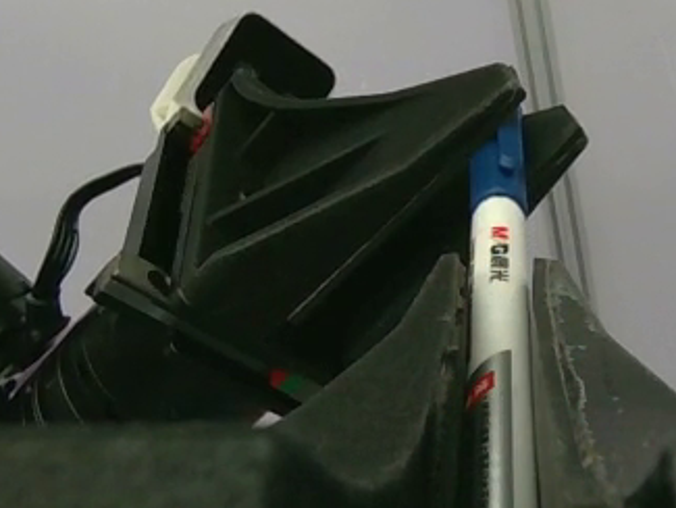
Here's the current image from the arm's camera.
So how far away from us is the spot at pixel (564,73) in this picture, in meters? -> 0.956
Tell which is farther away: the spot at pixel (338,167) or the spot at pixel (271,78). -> spot at pixel (271,78)
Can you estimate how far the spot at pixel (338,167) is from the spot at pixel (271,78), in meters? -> 0.118
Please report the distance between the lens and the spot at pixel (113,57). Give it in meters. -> 0.767
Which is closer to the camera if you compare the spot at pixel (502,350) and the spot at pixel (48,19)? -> spot at pixel (502,350)
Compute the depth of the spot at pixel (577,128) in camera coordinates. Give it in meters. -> 0.185
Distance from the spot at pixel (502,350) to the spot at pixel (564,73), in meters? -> 0.891
